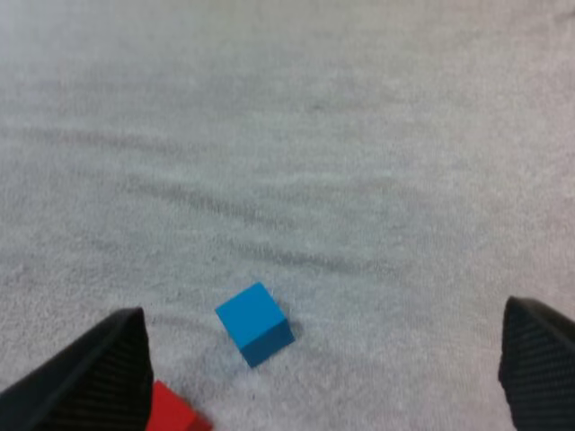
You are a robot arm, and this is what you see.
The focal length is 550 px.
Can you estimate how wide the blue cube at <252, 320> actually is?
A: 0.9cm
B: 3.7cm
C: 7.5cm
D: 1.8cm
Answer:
B
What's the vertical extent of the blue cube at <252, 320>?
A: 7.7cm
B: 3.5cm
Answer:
B
